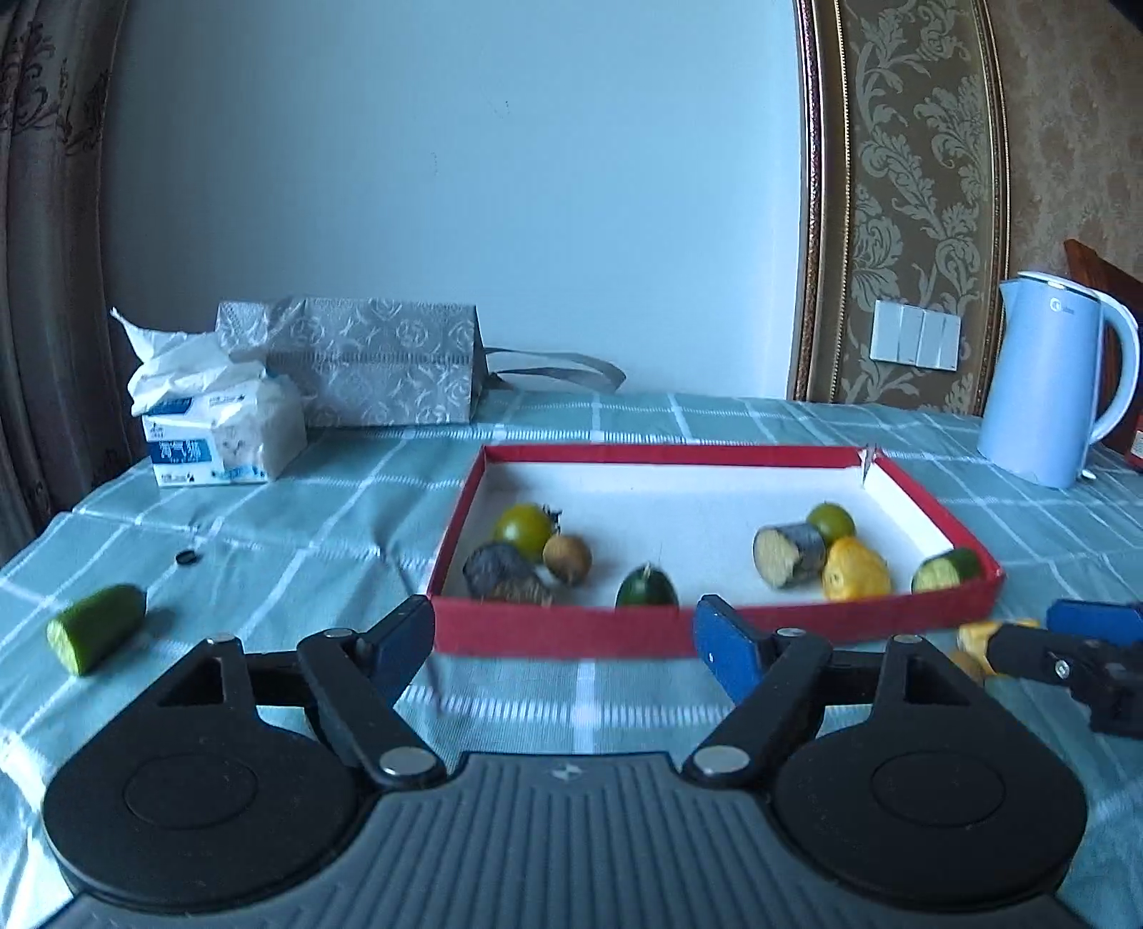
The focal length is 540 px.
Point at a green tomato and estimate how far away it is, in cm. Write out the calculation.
Pixel: (526, 529)
Edge pixels: (501, 514), (546, 541)
Size in the image = √((546 - 501)² + (541 - 514)²) = 52 px
Physical size ≈ 3.0 cm
Depth = focal length × physical size / size in the image = 540 × 3.0 / 52 = 31.2 cm
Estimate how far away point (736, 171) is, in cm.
65.5
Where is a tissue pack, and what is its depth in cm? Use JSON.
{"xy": [215, 421], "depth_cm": 36.7}
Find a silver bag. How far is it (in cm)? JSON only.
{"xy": [372, 360], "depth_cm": 49.9}
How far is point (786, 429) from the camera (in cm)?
54.4
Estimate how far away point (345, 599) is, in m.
0.27
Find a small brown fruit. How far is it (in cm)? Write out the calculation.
Pixel: (566, 558)
Edge pixels: (549, 538), (586, 576)
Size in the image = √((586 - 549)² + (576 - 538)²) = 53 px
Physical size ≈ 2.8 cm
Depth = focal length × physical size / size in the image = 540 × 2.8 / 53 = 28.5 cm
